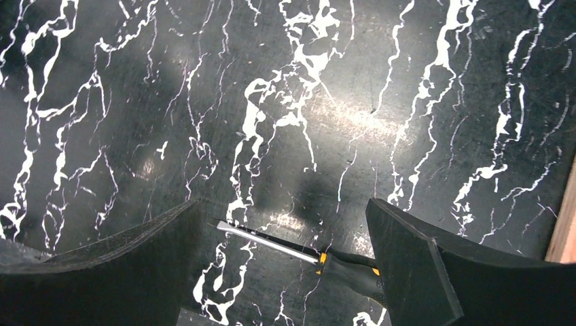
| hand lateral shift for the screwdriver | Right: 2.4 in |
